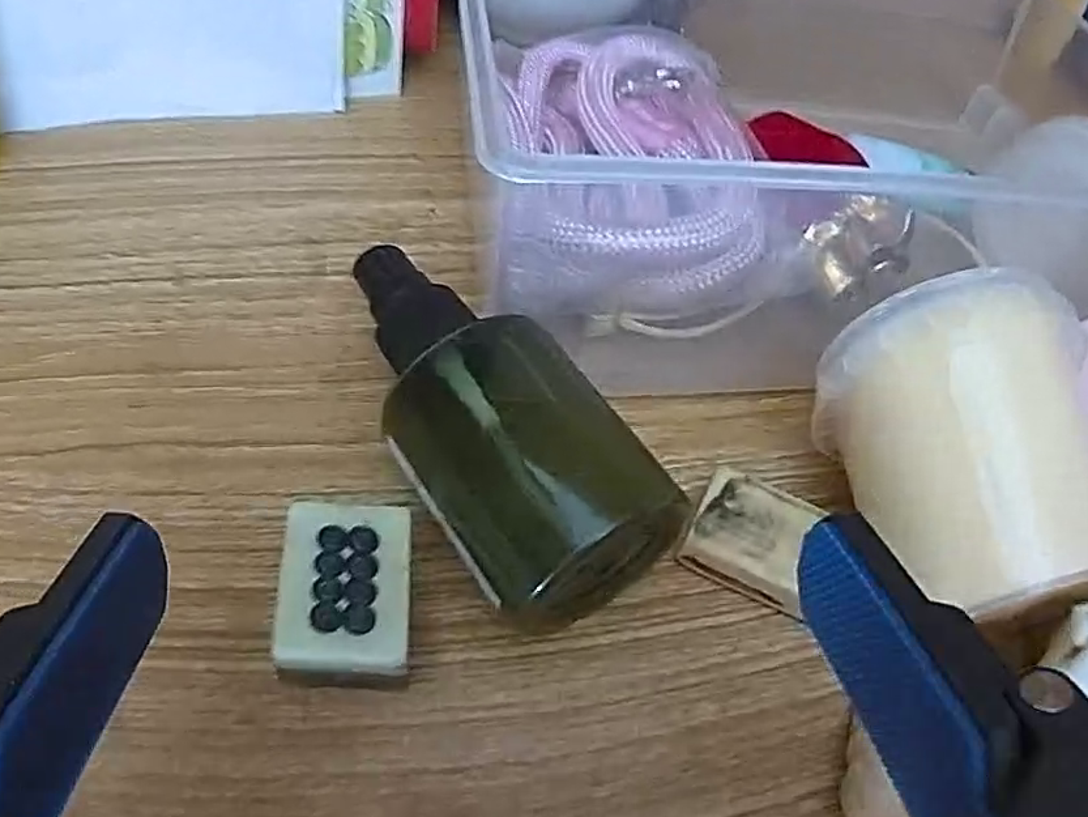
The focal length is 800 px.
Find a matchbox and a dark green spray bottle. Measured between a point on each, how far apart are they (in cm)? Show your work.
Matchbox: at (752, 537), depth: about 15.9 cm
Dark green spray bottle: at (516, 452), depth: about 13.8 cm
Difference across the image: about 5.7 cm
Depth difference = 15.9 - 13.8 = 2.1 cm
Total distance = sqrt(difference across the image^2 + depth difference^2) = sqrt(5.7^2 + 2.1^2) = 6.1 cm
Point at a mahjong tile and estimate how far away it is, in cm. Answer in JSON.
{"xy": [342, 590], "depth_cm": 13.9}
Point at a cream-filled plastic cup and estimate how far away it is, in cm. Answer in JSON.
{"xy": [968, 438], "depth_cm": 12.5}
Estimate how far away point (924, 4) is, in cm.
27.6
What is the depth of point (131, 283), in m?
0.21
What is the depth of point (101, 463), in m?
0.17
